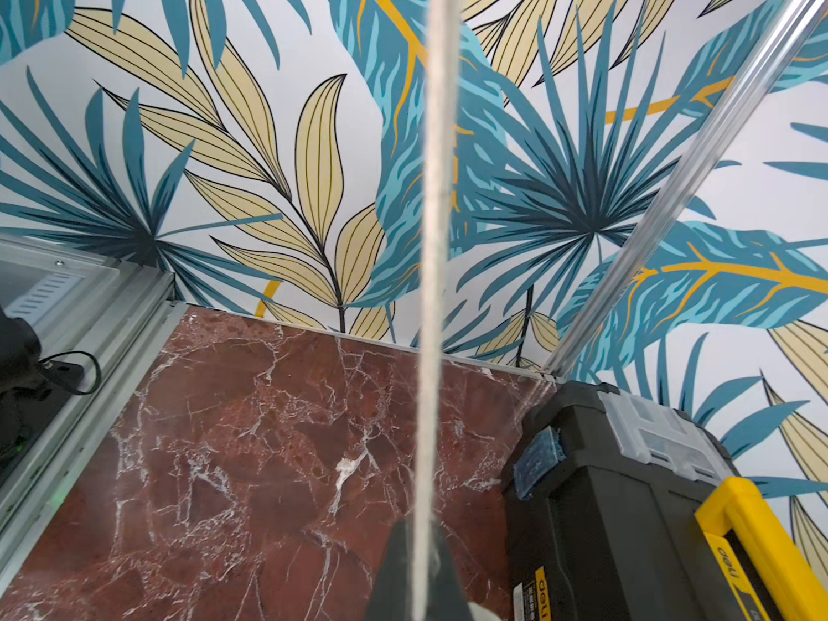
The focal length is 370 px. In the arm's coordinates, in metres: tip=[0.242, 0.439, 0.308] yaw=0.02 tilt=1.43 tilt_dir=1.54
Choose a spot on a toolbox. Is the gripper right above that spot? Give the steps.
Toolbox: pixel (657, 565)
Where the gripper would land: (417, 539)
Offset right in the picture: about 0.227 m
Offset up in the picture: about 0.079 m (measured parallel to the ground, though from here the point appears below the landing spot)
Picture right, in the arm's axes = (cos(yaw), sin(yaw)) = (cos(0.02), sin(0.02)) = (1.000, 0.020)
Picture up, in the arm's axes = (-sin(yaw), cos(yaw)) = (-0.020, 1.000)
Move = offset right * picture right + offset up * picture up = 0.227 * (1.000, 0.020) + 0.079 * (-0.020, 1.000) = (0.225, 0.084) m
New position = tip + move = (0.242, 0.439) + (0.225, 0.084) = (0.467, 0.523) m
Distance to move = sqrt(0.225^2 + 0.084^2) = 0.240 m
Lined up (within 0.02 m)? 0.240 >= 0.02, so no
